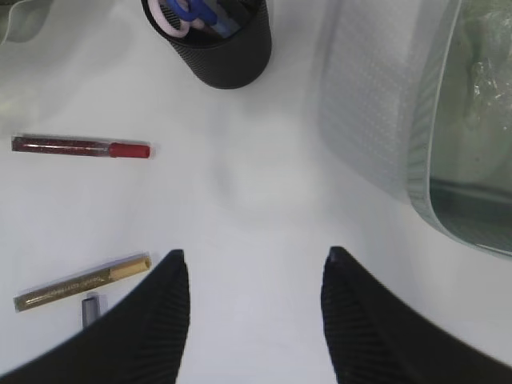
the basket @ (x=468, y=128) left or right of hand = right
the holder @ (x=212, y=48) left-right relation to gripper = left
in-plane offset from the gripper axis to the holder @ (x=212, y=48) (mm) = left by 24, then up by 44
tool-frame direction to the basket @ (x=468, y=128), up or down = down
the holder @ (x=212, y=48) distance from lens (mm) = 256
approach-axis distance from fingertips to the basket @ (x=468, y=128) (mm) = 208
